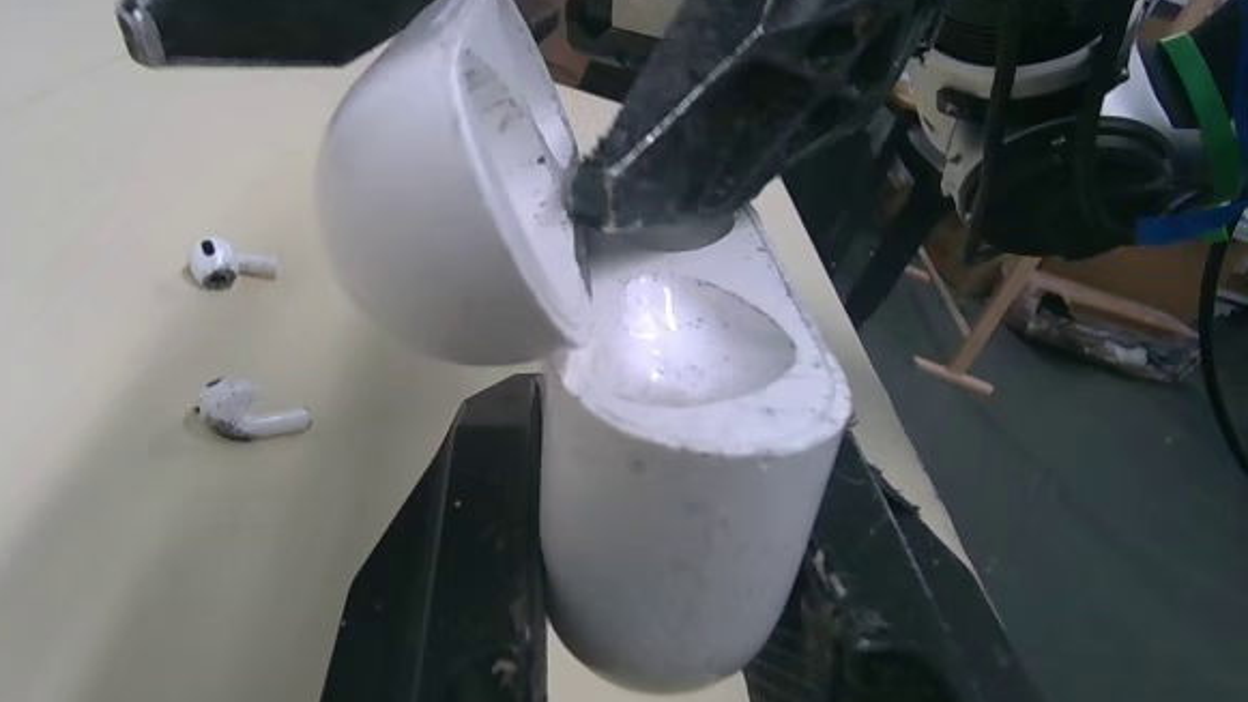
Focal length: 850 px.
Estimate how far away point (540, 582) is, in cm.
6.2
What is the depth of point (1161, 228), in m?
0.274
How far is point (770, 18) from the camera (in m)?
0.065
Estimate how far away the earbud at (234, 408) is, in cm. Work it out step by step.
Actual size ≈ 2.5 cm
Edges: (201, 393), (286, 432)
Size in pixels = √((286 - 201)² + (432 - 393)²) = 94 px
Depth = focal length × actual size / size in pixels = 850 × 2.5 / 94 = 22.6 cm
